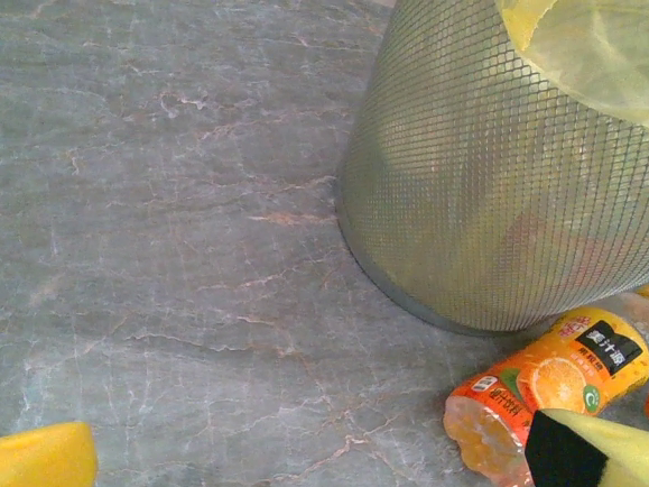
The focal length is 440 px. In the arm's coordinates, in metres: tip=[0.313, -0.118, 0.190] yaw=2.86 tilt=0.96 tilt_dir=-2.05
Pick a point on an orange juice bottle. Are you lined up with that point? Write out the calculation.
Orange juice bottle: pixel (592, 358)
Where the gripper would land if lowered straight down: (228, 476)
Gap right in the picture ≈ 0.209 m
Gap up in the picture ≈ 0.063 m
Picture right, in the arm's axes = (cos(yaw), sin(yaw)) = (cos(2.86), sin(2.86)) = (-0.961, 0.278)
Picture up, in the arm's axes = (-sin(yaw), cos(yaw)) = (-0.278, -0.961)
Move = gap right × picture right + gap up × picture up = 0.209 × (-0.961, 0.278) + 0.063 × (-0.278, -0.961) = (-0.218, -0.002) m
New position = tip + move = (0.313, -0.118) + (-0.218, -0.002) = (0.095, -0.120) m
Length of the move = √((-0.218)² + (-0.002)²) = 0.218 m
Lined up (within 0.02 m)? 0.218 ≥ 0.02, so no
